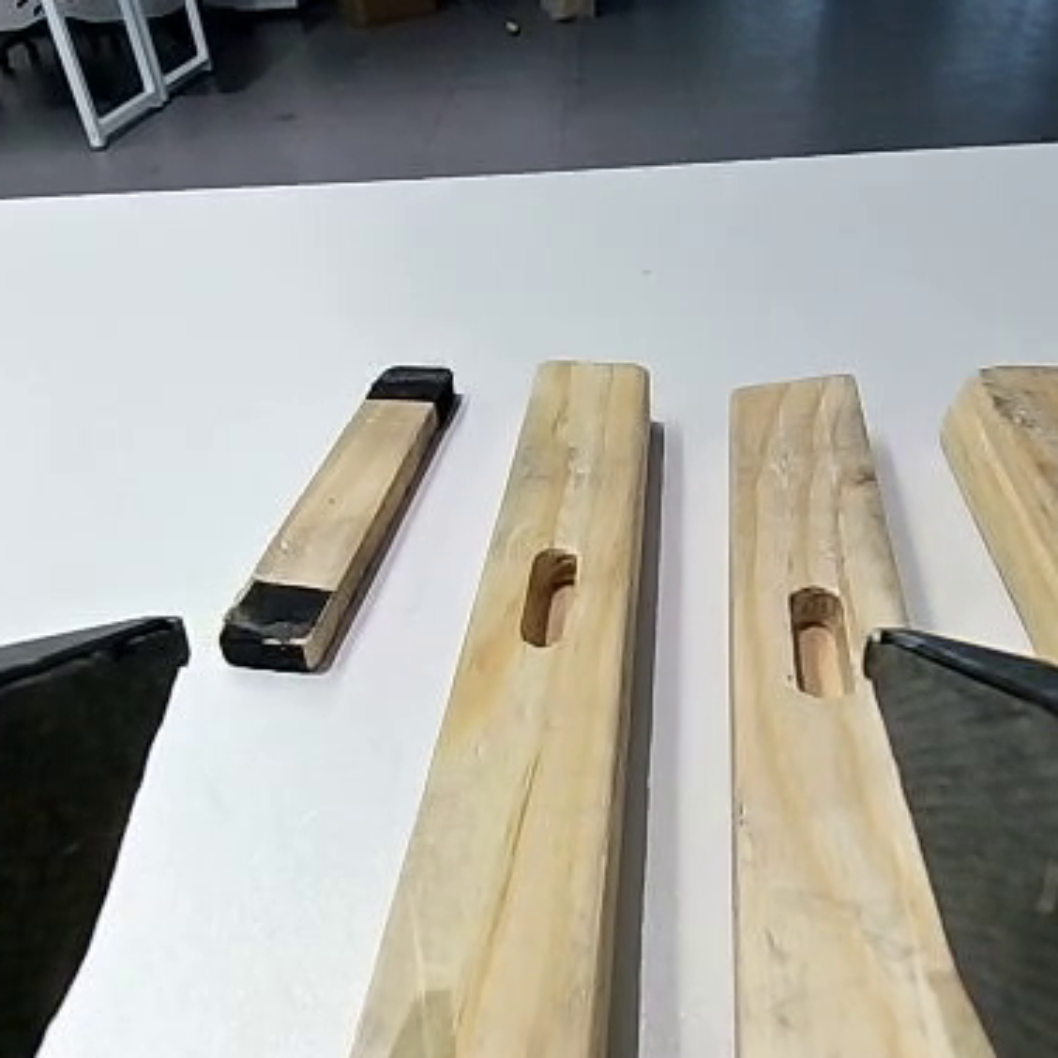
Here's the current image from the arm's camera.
Operator: narrower than 10 millimeters, the short crossbar seen at [344, 510]?
Robot: No
Operator: What's the camera depth reading for the short crossbar seen at [344, 510]?
Robot: 228 millimeters
